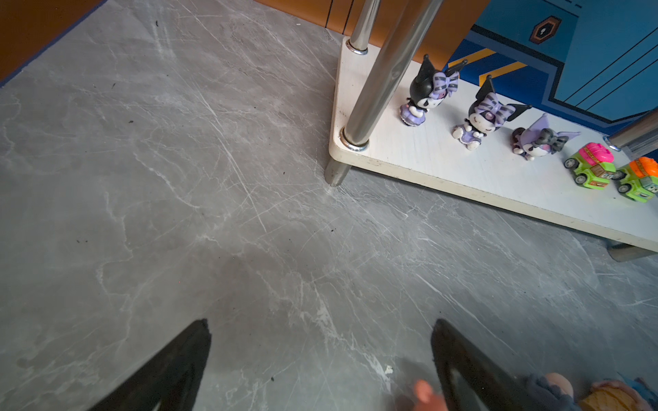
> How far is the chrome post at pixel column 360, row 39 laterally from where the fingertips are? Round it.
5 cm to the right
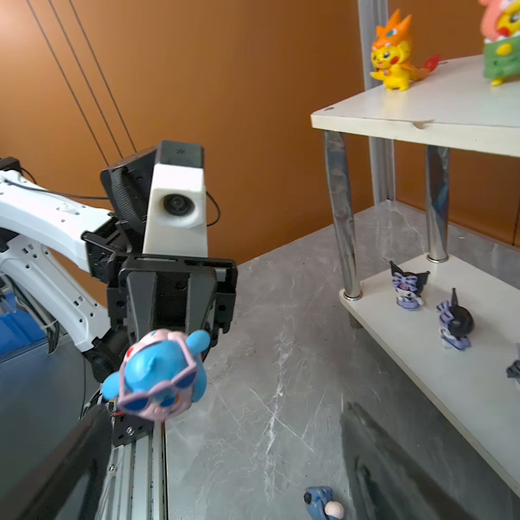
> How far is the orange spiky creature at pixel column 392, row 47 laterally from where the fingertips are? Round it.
18 cm to the right
